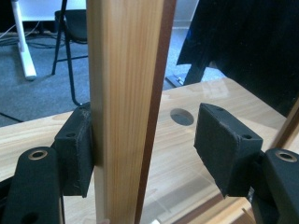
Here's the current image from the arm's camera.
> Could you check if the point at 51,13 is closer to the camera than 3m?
yes
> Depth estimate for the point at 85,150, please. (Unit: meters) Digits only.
0.078
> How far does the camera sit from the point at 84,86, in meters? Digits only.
1.338
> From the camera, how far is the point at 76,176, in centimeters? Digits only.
7.3
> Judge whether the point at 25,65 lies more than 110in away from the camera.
no
